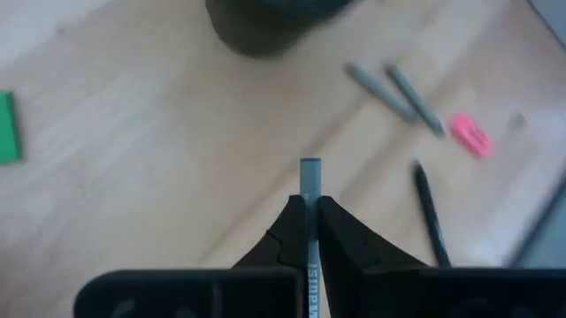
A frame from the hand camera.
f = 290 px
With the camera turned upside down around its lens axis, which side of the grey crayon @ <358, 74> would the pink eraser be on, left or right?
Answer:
left
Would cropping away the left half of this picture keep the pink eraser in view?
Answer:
yes
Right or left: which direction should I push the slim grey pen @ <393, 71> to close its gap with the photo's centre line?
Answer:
left
